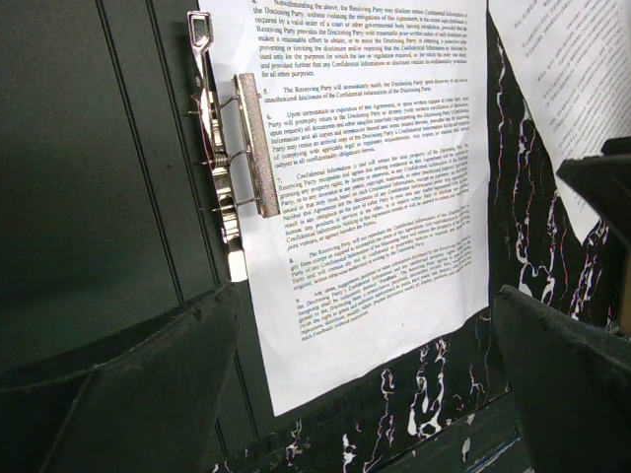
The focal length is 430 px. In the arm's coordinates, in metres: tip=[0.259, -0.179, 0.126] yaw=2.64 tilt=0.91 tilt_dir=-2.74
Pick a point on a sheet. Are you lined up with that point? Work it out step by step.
Sheet: at (367, 261)
Going straight down, the gripper lands at: (244, 240)
Gap right in the image ≈ 0.082 m
Gap up in the image ≈ -0.026 m
Image right, in the arm's axes = (cos(yaw), sin(yaw)) = (cos(2.64), sin(2.64)) = (-0.877, 0.481)
Image up, in the arm's axes = (-sin(yaw), cos(yaw)) = (-0.481, -0.877)
Move = gap right × image right + gap up × image up = 0.082 × (-0.877, 0.481) + (-0.026) × (-0.481, -0.877) = (-0.059, 0.062) m
Goal = tip + move = (0.259, -0.179) + (-0.059, 0.062) = (0.200, -0.117) m
Distance to move = √((-0.059)² + 0.062²) = 0.086 m
Lined up (within 0.02 m)? 0.086 ≥ 0.02, so no
